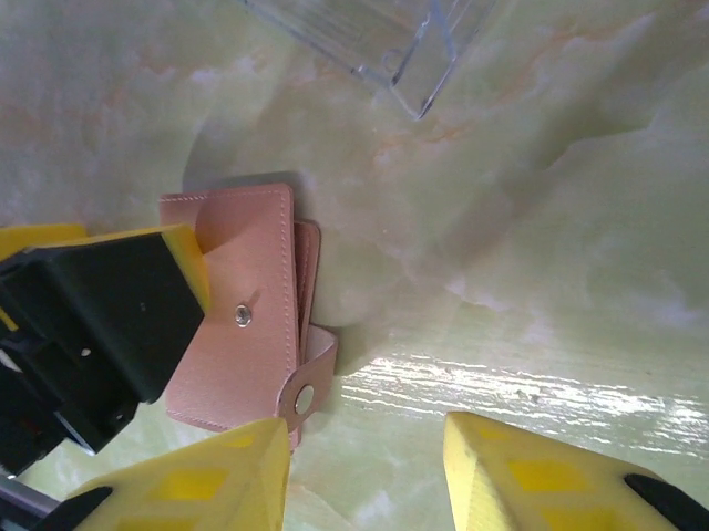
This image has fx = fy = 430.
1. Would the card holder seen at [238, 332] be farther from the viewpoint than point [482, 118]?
Yes
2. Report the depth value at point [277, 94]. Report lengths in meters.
~0.168 m
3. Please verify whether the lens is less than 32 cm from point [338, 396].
Yes
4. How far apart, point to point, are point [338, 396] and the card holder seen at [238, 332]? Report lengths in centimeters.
~5.0 cm
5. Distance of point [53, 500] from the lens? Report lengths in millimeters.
~307 mm
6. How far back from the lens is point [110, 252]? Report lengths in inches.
~5.1 in
